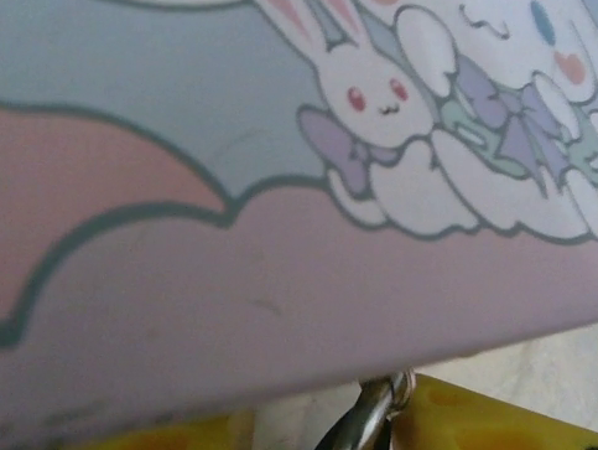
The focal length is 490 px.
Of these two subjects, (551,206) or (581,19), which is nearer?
(551,206)

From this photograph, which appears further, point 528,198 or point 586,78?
point 586,78

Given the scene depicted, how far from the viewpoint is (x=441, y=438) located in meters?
0.066

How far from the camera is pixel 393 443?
0.091 metres

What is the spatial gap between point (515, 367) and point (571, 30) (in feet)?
0.378

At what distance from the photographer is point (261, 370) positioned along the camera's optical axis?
0.116 ft

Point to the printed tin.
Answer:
(300,164)

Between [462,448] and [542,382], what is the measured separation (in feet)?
0.375

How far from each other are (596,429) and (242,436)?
6.04 inches

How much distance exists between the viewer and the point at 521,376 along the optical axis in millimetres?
158

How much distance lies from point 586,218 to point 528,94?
18 millimetres

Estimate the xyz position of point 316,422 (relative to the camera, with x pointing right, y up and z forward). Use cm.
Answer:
(0.4, -4.5, 11.1)

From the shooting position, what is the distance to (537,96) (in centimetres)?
6.4

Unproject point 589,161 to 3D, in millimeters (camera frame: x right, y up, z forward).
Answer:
(41, 9, 66)

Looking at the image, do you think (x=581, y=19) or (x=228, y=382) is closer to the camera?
(x=228, y=382)

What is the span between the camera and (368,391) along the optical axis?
0.071 metres

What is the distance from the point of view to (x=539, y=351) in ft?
0.549

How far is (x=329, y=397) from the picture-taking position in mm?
115
